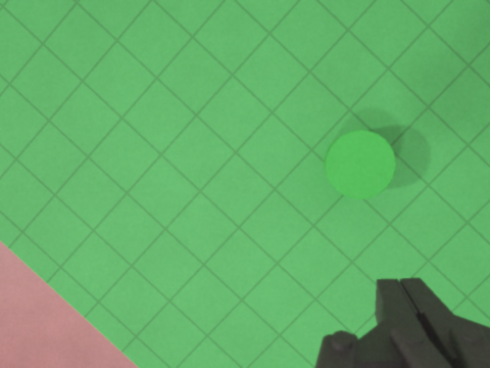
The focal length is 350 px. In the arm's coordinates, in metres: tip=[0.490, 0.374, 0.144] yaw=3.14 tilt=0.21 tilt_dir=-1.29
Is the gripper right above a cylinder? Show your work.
Cylinder: at (359, 164)
Where the gripper would land: (351, 227)
Offset right in the image ≈ 0.002 m
Offset up in the image ≈ 0.037 m
Image right, in the arm's axes = (cos(yaw), sin(yaw)) = (cos(3.14), sin(3.14)) = (-1.000, 0.002)
Image up, in the arm's axes = (-sin(yaw), cos(yaw)) = (-0.002, -1.000)
Move = offset right × image right + offset up × image up = 0.002 × (-1.000, 0.002) + 0.037 × (-0.002, -1.000) = (-0.002, -0.037) m
Goal = tip + move = (0.490, 0.374) + (-0.002, -0.037) = (0.488, 0.337) m
Distance to move = √((-0.002)² + (-0.037)²) = 0.037 m
Lined up (within 0.02 m)? 0.037 ≥ 0.02, so no
